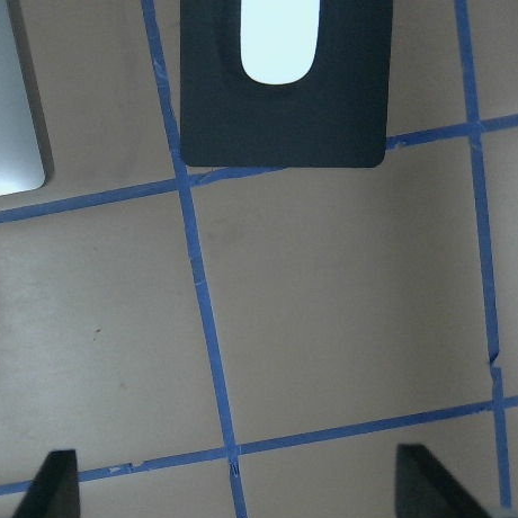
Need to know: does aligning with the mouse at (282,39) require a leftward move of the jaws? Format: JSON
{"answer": false}
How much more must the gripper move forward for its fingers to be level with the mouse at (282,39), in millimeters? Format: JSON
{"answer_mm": 257}
